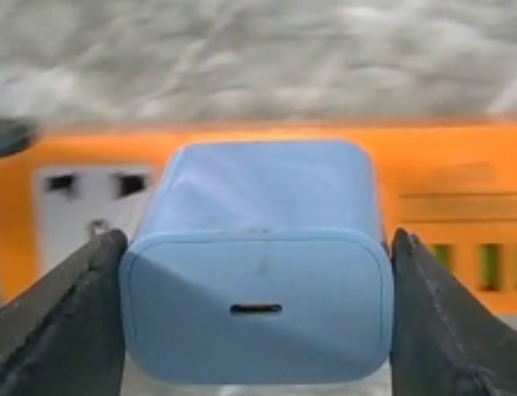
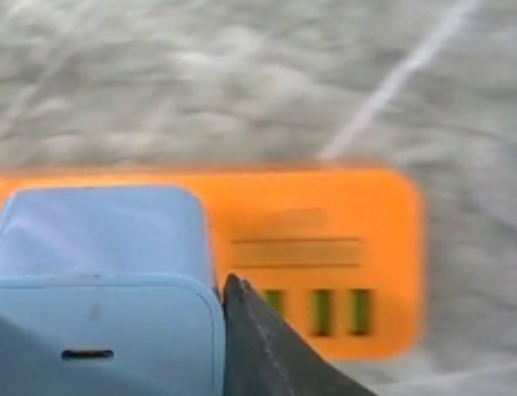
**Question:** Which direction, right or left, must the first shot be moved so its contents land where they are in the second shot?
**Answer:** Left.

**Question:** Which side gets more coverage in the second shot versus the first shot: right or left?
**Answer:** Right.

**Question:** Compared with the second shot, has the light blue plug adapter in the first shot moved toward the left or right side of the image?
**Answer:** Right.

